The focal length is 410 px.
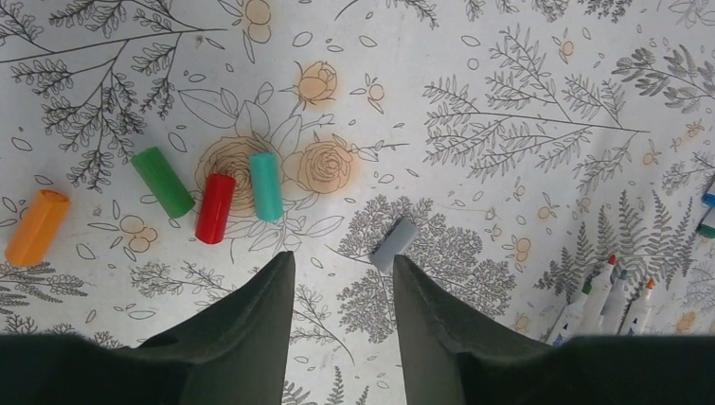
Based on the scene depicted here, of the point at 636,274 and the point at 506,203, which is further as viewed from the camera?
the point at 636,274

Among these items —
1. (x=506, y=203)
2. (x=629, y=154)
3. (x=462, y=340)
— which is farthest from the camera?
(x=629, y=154)

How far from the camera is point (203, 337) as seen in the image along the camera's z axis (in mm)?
75

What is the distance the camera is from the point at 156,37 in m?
0.161

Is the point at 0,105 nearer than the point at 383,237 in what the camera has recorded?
Yes

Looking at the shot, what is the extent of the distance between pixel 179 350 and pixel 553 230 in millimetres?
253

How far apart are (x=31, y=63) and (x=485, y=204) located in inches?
8.76

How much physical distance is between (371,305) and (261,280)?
12.9cm

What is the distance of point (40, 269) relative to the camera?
170 millimetres

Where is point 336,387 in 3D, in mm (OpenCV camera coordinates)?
(-13, 111, 240)

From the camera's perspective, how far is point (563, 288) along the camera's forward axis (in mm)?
283

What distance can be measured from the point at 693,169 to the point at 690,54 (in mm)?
84

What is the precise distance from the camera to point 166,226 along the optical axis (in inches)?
7.18

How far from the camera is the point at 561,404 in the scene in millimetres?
40

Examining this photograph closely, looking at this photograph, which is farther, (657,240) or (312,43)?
(657,240)

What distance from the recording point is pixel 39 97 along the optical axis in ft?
0.504

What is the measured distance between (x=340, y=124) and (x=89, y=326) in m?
0.150

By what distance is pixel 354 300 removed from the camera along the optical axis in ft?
0.745

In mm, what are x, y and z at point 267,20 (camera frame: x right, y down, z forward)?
(-38, -77, 173)

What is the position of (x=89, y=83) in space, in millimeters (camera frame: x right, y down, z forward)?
(-105, -47, 158)

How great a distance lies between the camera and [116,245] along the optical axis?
177mm

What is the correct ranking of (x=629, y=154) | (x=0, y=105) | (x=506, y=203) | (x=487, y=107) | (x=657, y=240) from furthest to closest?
(x=657, y=240) > (x=629, y=154) > (x=506, y=203) > (x=487, y=107) > (x=0, y=105)

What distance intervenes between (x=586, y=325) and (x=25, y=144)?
1.110 feet
